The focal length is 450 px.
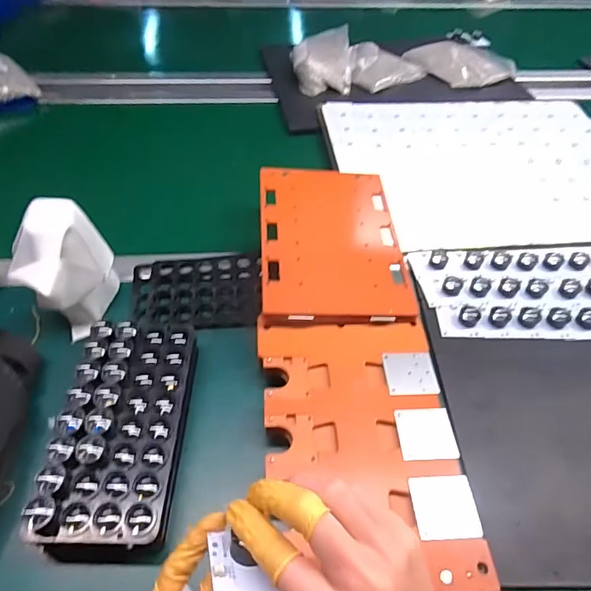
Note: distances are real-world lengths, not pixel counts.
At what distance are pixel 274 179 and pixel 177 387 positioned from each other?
292mm

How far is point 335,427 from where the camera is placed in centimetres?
39.1

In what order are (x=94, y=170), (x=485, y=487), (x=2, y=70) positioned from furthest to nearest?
1. (x=94, y=170)
2. (x=2, y=70)
3. (x=485, y=487)

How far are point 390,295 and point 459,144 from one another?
40.2 cm

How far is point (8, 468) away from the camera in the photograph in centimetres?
37.6

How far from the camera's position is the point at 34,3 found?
112.9 cm

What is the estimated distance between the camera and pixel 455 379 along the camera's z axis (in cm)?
46.1

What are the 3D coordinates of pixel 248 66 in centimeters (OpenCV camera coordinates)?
(-14.3, -69.4, 134.8)

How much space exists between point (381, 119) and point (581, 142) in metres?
0.33

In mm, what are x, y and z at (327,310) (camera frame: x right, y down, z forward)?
(32, 15, 455)

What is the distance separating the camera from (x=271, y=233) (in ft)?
1.66

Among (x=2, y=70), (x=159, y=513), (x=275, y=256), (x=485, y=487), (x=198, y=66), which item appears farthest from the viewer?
(x=198, y=66)

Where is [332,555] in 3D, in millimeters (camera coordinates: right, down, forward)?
(18, 125, 215)

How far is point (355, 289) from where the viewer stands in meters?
0.47

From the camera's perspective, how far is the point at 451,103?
813 millimetres

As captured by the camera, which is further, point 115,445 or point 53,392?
point 53,392

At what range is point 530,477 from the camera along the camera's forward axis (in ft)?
1.32

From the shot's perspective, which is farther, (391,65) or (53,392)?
(391,65)

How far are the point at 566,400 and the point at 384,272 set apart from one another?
8.67 inches

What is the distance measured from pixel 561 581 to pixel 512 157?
1.950 feet

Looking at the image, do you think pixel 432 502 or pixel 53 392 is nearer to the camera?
pixel 432 502

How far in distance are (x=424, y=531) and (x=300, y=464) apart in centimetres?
10.5

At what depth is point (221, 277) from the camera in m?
0.53
